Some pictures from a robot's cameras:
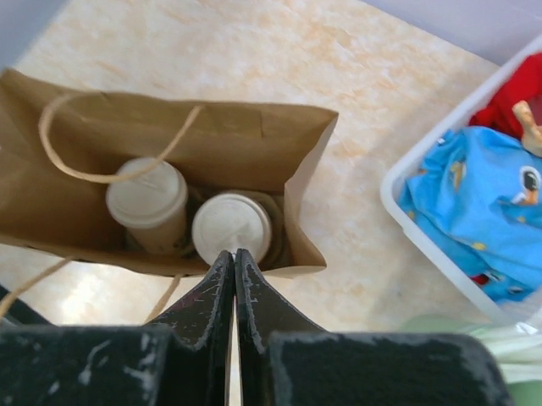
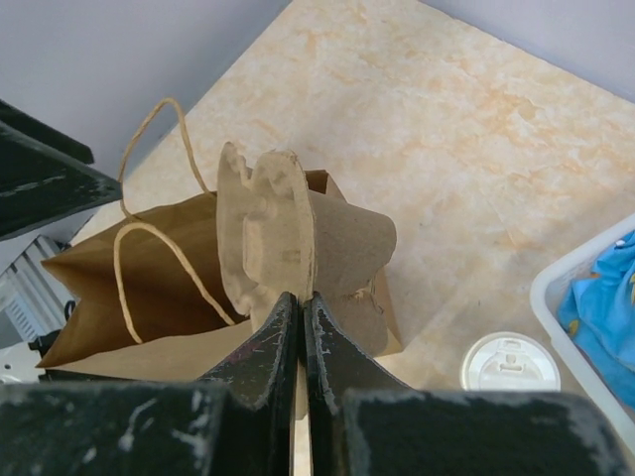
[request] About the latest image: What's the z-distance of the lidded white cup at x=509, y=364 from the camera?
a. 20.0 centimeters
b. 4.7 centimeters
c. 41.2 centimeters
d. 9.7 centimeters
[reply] c
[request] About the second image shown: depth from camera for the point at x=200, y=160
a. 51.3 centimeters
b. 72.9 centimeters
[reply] b
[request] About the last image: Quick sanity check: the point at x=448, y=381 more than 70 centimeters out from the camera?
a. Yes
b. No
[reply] b
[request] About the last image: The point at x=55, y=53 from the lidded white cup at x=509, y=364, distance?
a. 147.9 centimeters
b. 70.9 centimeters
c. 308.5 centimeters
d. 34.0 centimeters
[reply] b
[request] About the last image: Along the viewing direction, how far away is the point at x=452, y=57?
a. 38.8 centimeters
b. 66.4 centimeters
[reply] b
